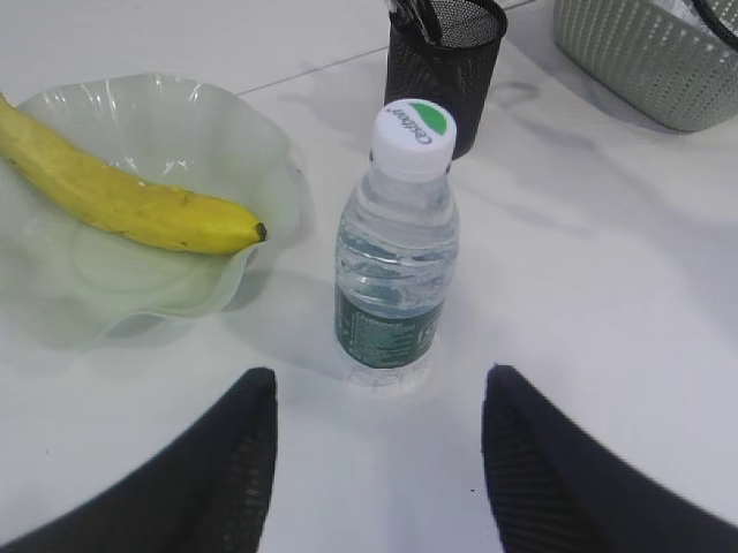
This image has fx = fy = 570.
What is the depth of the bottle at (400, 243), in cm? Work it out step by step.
Real size ≈ 5.5 cm
Opposite edges: (337, 243), (458, 243)
Size in the image = 458 − 337 = 121 px
Depth = focal length × real size / size in the image = 570 × 5.5 / 121 = 25.9 cm
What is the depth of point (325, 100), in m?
0.496
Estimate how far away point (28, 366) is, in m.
0.333
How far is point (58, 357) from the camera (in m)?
0.338
